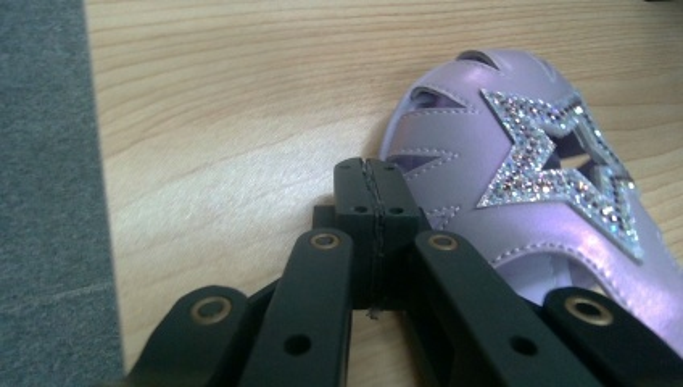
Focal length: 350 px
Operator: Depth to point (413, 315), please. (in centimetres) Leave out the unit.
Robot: 7.9
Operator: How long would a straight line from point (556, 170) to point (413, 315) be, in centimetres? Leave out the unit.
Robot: 6.1
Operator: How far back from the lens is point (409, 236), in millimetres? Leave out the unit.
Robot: 81
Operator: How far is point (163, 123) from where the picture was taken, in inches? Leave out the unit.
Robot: 4.4
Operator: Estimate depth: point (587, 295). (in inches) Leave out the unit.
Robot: 2.4
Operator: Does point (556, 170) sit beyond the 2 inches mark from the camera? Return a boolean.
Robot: true
